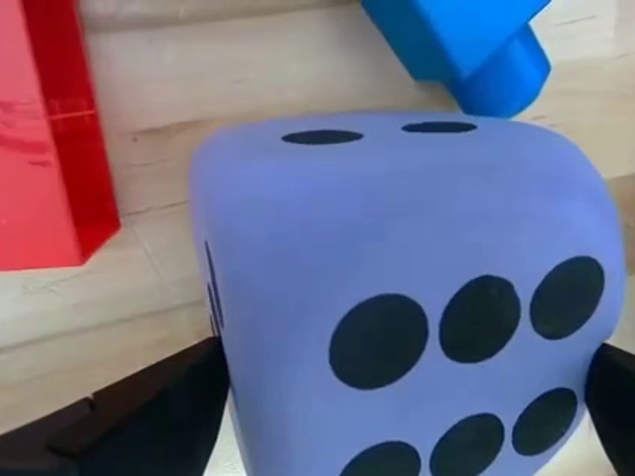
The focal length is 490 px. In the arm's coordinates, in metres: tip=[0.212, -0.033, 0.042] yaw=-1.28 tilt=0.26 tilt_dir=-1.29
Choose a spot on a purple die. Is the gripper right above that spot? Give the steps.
Purple die: pixel (405, 364)
Going straight down, the gripper lands at: (408, 358)
Gap right in the image ≈ -0.009 m
Gap up in the image ≈ 0.012 m
Image right, in the arm's axes = (cos(yaw), sin(yaw)) = (cos(-1.28), sin(-1.28)) = (0.287, -0.958)
Image up, in the arm's axes = (-sin(yaw), cos(yaw)) = (0.958, 0.287)
Move = gap right × image right + gap up × image up = -0.009 × (0.287, -0.958) + 0.012 × (0.958, 0.287) = (0.009, 0.012) m
Goal = tip + move = (0.212, -0.033) + (0.009, 0.012) = (0.221, -0.021) m
Length of the move = √(0.009² + 0.012²) = 0.015 m
Lined up (within 0.02 m)? 0.015 < 0.02, so yes
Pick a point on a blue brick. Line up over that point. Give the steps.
Blue brick: pixel (459, 55)
Going straight down, the gripper lands at: (408, 358)
Gap right in the image ≈ 0.022 m
Gap up in the image ≈ 0.063 m
Image right, in the arm's axes = (cos(yaw), sin(yaw)) = (cos(-1.28), sin(-1.28)) = (0.287, -0.958)
Image up, in the arm's axes = (-sin(yaw), cos(yaw)) = (0.958, 0.287)
Move = gap right × image right + gap up × image up = 0.022 × (0.287, -0.958) + 0.063 × (0.958, 0.287) = (0.067, -0.003) m
Goal = tip + move = (0.212, -0.033) + (0.067, -0.003) = (0.279, -0.036) m
Length of the move = √(0.067² + (-0.003)²) = 0.067 m
Lined up before the move (within 0.02 m)? 0.067 ≥ 0.02, so no
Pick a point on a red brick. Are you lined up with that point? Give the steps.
Red brick: pixel (6, 137)
Going straight down, the gripper lands at: (408, 358)
Gap right in the image ≈ -0.078 m
Gap up in the image ≈ 0.047 m
Image right, in the arm's axes = (cos(yaw), sin(yaw)) = (cos(-1.28), sin(-1.28)) = (0.287, -0.958)
Image up, in the arm's axes = (-sin(yaw), cos(yaw)) = (0.958, 0.287)
Move = gap right × image right + gap up × image up = -0.078 × (0.287, -0.958) + 0.047 × (0.958, 0.287) = (0.023, 0.088) m
Goal = tip + move = (0.212, -0.033) + (0.023, 0.088) = (0.235, 0.055) m
Length of the move = √(0.023² + 0.088²) = 0.091 m
Lined up (within 0.02 m)? 0.091 ≥ 0.02, so no
